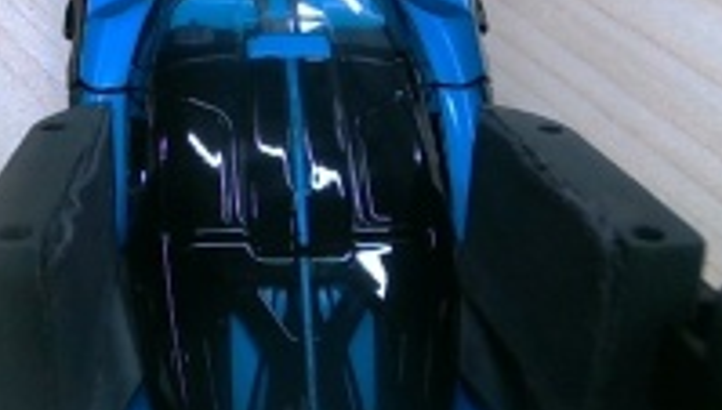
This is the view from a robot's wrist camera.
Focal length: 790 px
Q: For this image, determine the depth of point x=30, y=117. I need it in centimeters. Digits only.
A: 13.2
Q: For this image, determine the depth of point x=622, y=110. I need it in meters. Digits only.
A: 0.152
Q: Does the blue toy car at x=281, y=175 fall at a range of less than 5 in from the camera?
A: yes
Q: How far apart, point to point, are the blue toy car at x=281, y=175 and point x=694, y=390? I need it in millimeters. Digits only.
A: 42
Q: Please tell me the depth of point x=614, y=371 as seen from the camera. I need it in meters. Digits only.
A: 0.076
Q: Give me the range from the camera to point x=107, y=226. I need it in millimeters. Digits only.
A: 85
